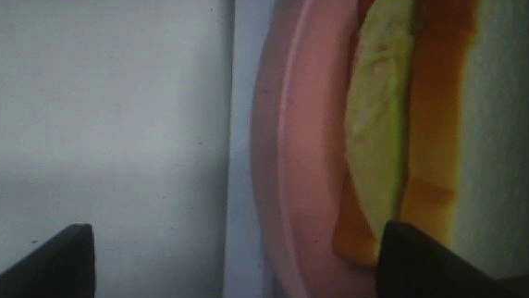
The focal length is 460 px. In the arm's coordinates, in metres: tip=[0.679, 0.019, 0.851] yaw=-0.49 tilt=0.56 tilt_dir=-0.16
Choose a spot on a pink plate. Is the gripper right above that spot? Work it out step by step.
Pink plate: at (298, 166)
Going straight down, the gripper lands at: (113, 168)
Offset right in the picture ≈ 0.059 m
Offset up in the picture ≈ 0.006 m
Picture right, in the arm's axes = (cos(yaw), sin(yaw)) = (cos(-0.49), sin(-0.49)) = (0.882, -0.471)
Picture up, in the arm's axes = (-sin(yaw), cos(yaw)) = (0.471, 0.882)
Move = offset right · picture right + offset up · picture up = 0.059 · (0.882, -0.471) + 0.006 · (0.471, 0.882) = (0.055, -0.022) m
New position = tip + move = (0.679, 0.019) + (0.055, -0.022) = (0.734, -0.003) m
Length of the move = √(0.055² + (-0.022)²) = 0.059 m
Lined up (within 0.02 m)? 0.059 ≥ 0.02, so no
